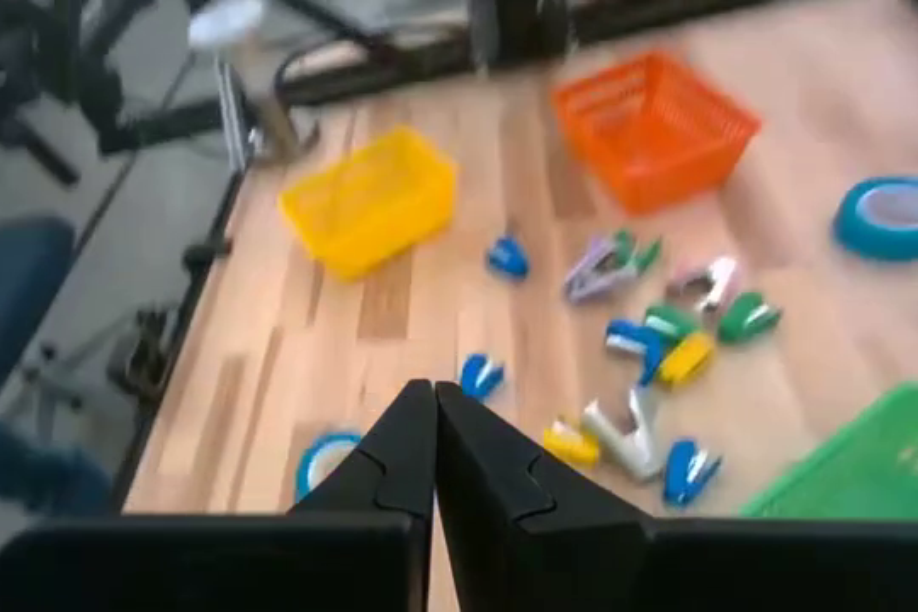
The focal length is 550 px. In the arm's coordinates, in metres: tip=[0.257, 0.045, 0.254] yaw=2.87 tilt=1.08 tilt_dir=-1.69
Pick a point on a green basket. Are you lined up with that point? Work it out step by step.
Green basket: pixel (859, 478)
Going straight down, the gripper lands: below the image
Gap right in the image ≈ 0.190 m
Gap up in the image ≈ 0.068 m
Image right, in the arm's axes = (cos(yaw), sin(yaw)) = (cos(2.87), sin(2.87)) = (-0.963, 0.268)
Image up, in the arm's axes = (-sin(yaw), cos(yaw)) = (-0.268, -0.963)
Move = gap right × image right + gap up × image up = 0.190 × (-0.963, 0.268) + 0.068 × (-0.268, -0.963) = (-0.201, -0.015) m
Goal = tip + move = (0.257, 0.045) + (-0.201, -0.015) = (0.056, 0.030) m
Distance to move = √((-0.201)² + (-0.015)²) = 0.202 m
Lined up (within 0.02 m)? 0.202 ≥ 0.02, so no
